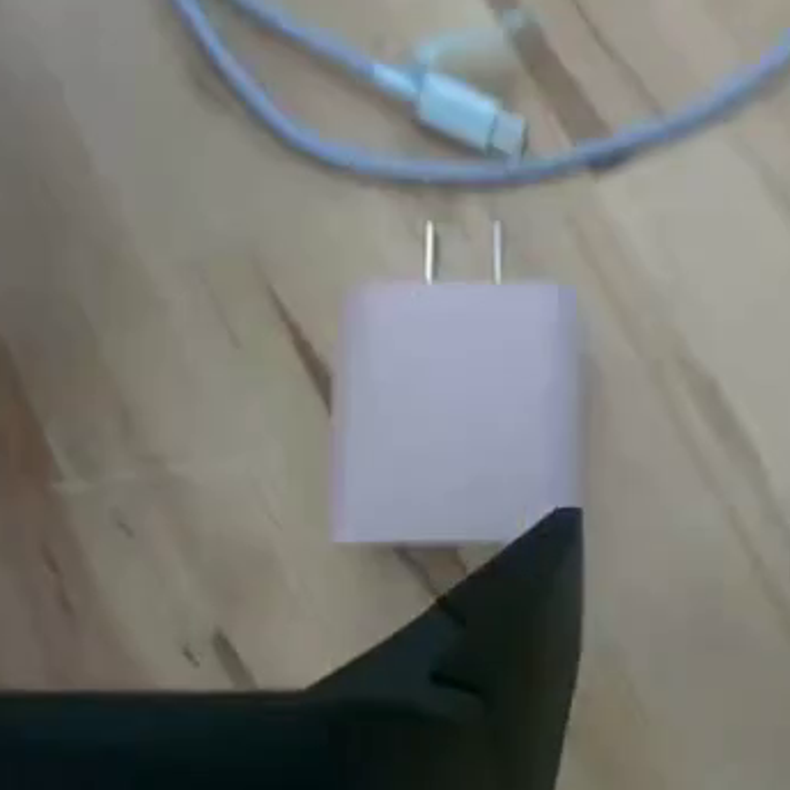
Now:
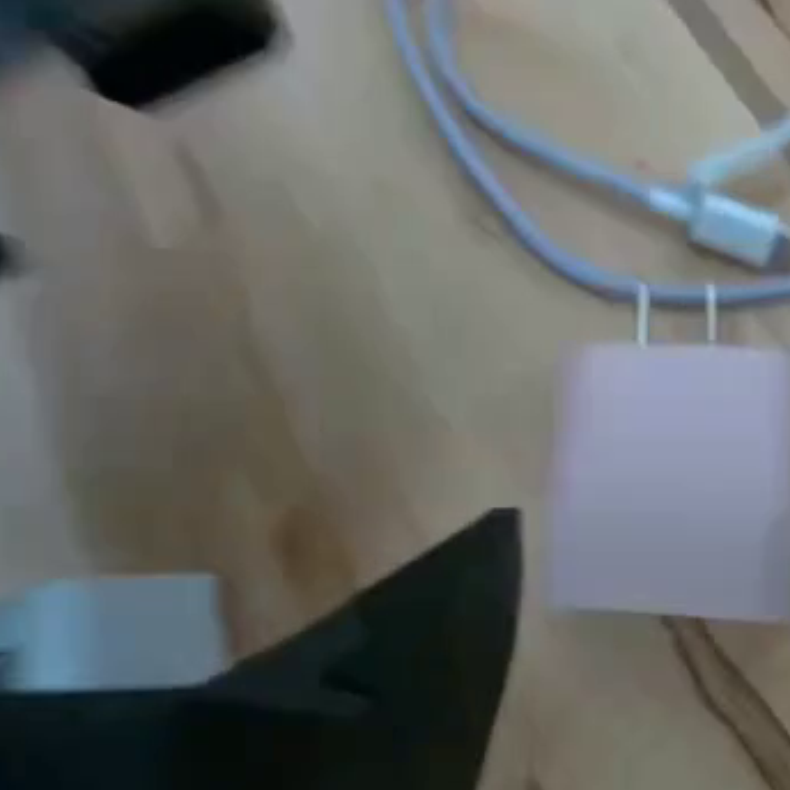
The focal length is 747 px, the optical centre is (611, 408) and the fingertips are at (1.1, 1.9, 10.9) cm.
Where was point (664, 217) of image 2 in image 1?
[391, 95]
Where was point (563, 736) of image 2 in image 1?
[264, 604]
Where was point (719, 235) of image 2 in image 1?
[445, 118]
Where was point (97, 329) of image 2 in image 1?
out of view
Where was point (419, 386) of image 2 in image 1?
[127, 247]
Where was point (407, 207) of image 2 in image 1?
[124, 63]
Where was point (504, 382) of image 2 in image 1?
[221, 246]
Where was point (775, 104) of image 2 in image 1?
out of view
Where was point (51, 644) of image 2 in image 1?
out of view
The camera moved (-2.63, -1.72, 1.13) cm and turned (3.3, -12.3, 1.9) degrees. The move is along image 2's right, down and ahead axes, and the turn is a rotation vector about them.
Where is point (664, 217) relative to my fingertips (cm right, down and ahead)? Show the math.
Match in image 1: (391, 95)
Lens distortion: small
Corrected for the turn = (391, 95) rotated by (-3.3, 12.3, -1.9) degrees = (551, 160)
Disparity in x = 551 - 664 = -113 px
Pixels from centre = 551 - 611 = -60 px
Depth = (focal length × move right - pixels from centre × move ahead) / disparity = (747 × (-2.63) - (-60) × 1.13) / (-113) = (-1964.61 - (-67.8)) / (-113) = -1896.81 / (-113) = 16.8 cm
Right of the camera = (x - centre x) × depth / focal length = (664 - 611) × 16.8 / 747 = 1.2 cm
Down from the camera = (y - centre y) × depth / focal length = (217 - 408) × 16.8 / 747 = -4.3 cm
From the fingertips = (right, down, depth) - fingertips = (1.2, -4.3, 16.8) - (1.1, 1.9, 10.9) = (0.1, -6.2, 5.9) cm
Between the fingers? no
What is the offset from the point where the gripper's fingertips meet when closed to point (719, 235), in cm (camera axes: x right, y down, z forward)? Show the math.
Match in image 1: (445, 118)
Lens distortion: small
Corrected for the turn = (445, 118) rotated by (-3.3, 12.3, -1.9) degrees = (601, 176)
Disparity in x = 601 - 719 = -118 px
Pixels from centre = 601 - 611 = -10 px
Depth = (focal length × move right - pixels from centre × move ahead) / disparity = (747 × (-2.63) - (-10) × 1.13) / (-118) = (-1964.61 - (-11.3)) / (-118) = -1953.31 / (-118) = 16.6 cm
Right of the camera = (x - centre x) × depth / focal length = (719 - 611) × 16.6 / 747 = 2.4 cm
Down from the camera = (y - centre y) × depth / focal length = (235 - 408) × 16.6 / 747 = -3.8 cm
From the fingertips = (right, down, depth) - fingertips = (2.4, -3.8, 16.6) - (1.1, 1.9, 10.9) = (1.3, -5.7, 5.7) cm
Between the fingers? no
